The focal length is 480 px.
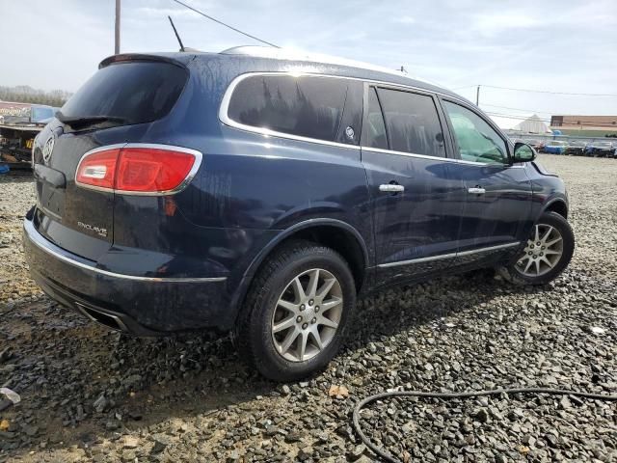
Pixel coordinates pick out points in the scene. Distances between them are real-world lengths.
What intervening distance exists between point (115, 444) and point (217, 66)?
1922mm

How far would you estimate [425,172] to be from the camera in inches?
131

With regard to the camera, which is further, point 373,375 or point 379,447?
point 373,375

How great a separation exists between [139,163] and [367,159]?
137cm

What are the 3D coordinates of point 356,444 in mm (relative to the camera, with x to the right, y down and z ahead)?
(233, 1038, 2344)

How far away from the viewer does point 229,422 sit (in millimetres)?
2445

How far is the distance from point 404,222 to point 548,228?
2301 millimetres

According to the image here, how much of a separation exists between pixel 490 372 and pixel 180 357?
1.97 metres

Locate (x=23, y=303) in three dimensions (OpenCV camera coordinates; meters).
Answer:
(-2.18, 0.55, 3.68)

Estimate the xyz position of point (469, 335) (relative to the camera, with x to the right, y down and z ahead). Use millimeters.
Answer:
(1208, 780, 3611)

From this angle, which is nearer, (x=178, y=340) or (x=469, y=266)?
(x=178, y=340)

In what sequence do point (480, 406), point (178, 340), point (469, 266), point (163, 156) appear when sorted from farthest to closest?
point (469, 266) > point (178, 340) > point (480, 406) > point (163, 156)

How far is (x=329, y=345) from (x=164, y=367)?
101 centimetres

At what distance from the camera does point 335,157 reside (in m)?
2.77

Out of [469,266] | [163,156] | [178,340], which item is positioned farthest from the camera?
[469,266]

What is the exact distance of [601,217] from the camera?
9430 millimetres

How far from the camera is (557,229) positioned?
4746 mm

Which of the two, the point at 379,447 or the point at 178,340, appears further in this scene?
the point at 178,340

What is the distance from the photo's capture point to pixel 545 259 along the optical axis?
4.76m

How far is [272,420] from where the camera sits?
250 cm

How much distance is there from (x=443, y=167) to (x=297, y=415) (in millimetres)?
2025

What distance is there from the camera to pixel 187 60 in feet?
8.18

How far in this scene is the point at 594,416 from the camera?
2674 millimetres
